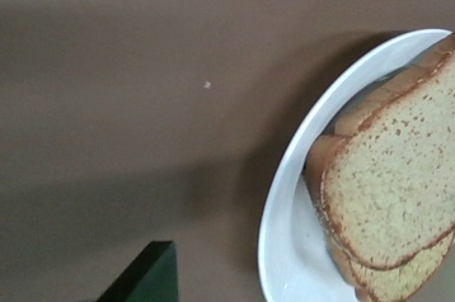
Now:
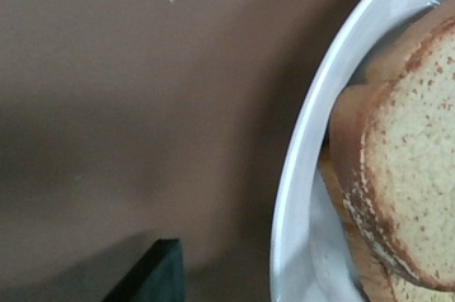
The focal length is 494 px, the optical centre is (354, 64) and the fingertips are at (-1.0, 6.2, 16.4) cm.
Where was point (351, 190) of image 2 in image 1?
[315, 204]
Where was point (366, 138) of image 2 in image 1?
[326, 175]
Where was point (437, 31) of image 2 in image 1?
[386, 102]
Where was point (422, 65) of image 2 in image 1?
[372, 126]
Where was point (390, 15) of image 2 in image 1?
[370, 75]
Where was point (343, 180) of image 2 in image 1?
[312, 197]
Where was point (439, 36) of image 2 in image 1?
[386, 105]
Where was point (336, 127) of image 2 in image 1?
[309, 162]
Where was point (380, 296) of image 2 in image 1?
[342, 264]
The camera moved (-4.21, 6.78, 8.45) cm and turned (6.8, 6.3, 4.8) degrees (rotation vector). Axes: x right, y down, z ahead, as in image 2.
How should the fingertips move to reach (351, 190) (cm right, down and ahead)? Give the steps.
Match in image 1: (315, 204)
Lens distortion: small
Without the rotation = (315, 204) rotated by (-6.8, -6.3, -4.8) degrees = (272, 278)
Disparity in y = 278 - 190 = 88 px
Pixels from centre = 278 - 64 = 214 px
Depth = (focal length * move down - pixels from centre * move ahead) / disparity = (494 * 6.78 - 214 * 8.45) / 88 = (3349.32 - 1808.3) / 88 = 1541.02 / 88 = 17.5 cm
Right of the camera = (x - centre x) * depth / focal length = (351 - 354) * 17.5 / 494 = -0.1 cm
Down from the camera = (y - centre y) * depth / focal length = (190 - 64) * 17.5 / 494 = 4.5 cm
From the fingertips = (right, down, depth) - fingertips = (-0.1, 4.5, 17.5) - (-1.0, 6.2, 16.4) = (0.9, -1.7, 1.1) cm
Between the fingers? maybe
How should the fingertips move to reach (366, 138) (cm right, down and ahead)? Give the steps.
Match in image 1: (326, 175)
Lens distortion: small
Without the rotation = (326, 175) rotated by (-6.8, -6.3, -4.8) degrees = (281, 245)
Disparity in y = 245 - 138 = 107 px
Pixels from centre = 245 - 64 = 181 px
Depth = (focal length * move down - pixels from centre * move ahead) / disparity = (494 * 6.78 - 181 * 8.45) / 107 = (3349.32 - 1529.45) / 107 = 1819.87 / 107 = 17.0 cm
Right of the camera = (x - centre x) * depth / focal length = (366 - 354) * 17.0 / 494 = 0.4 cm
Down from the camera = (y - centre y) * depth / focal length = (138 - 64) * 17.0 / 494 = 2.5 cm
From the fingertips = (right, down, depth) - fingertips = (0.4, 2.5, 17.0) - (-1.0, 6.2, 16.4) = (1.4, -3.7, 0.6) cm
Between the fingers? no
